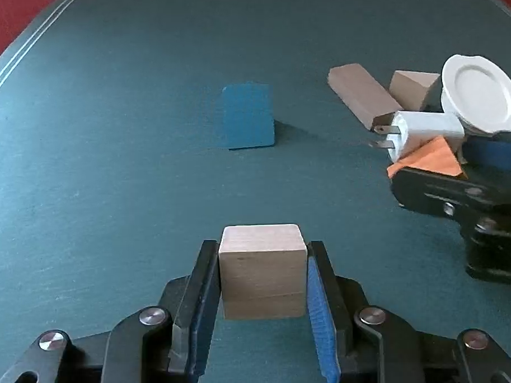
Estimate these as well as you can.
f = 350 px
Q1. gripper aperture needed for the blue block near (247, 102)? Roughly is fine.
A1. The real width of the blue block near (247, 102) is roughly 3cm.

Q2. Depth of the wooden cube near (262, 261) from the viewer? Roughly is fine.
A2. From the viewpoint of this photo, the wooden cube near (262, 261) is 11cm away.

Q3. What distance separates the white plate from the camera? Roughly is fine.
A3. The white plate is at a depth of 19cm.

